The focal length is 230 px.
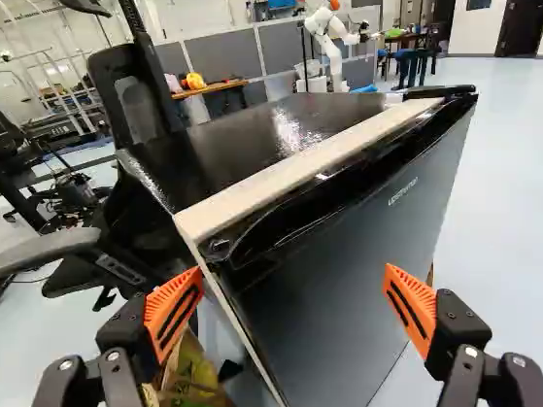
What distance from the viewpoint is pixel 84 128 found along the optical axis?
4882 millimetres

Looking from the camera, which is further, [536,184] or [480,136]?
[480,136]

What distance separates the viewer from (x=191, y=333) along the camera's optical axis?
2.222ft

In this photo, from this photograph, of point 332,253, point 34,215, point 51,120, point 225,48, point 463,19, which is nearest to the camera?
point 332,253

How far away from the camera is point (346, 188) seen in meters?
0.204

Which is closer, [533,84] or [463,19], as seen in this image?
[533,84]

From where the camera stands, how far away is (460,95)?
331 millimetres

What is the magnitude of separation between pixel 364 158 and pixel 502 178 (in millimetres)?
1876

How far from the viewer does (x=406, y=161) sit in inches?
9.68

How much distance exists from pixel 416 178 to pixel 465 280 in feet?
3.066

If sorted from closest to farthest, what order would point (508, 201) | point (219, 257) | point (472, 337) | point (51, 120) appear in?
1. point (472, 337)
2. point (219, 257)
3. point (508, 201)
4. point (51, 120)

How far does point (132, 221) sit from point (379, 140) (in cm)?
58.9

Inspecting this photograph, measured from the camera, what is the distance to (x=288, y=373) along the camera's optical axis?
0.800 ft

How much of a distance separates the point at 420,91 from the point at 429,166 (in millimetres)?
157

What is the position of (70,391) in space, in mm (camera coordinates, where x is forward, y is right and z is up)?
(92, -82, -77)

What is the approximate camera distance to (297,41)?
9.924ft

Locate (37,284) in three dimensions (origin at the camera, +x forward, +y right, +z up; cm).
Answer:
(145.5, -141.1, -49.0)

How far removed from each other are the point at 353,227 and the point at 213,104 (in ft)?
10.219

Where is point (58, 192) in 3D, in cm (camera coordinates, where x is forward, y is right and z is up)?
(182.0, -154.7, 7.1)

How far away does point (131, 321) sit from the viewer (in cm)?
12.1

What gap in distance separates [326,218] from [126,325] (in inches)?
5.81

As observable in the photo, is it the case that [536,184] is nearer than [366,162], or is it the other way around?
[366,162]

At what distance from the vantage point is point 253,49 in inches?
113.81
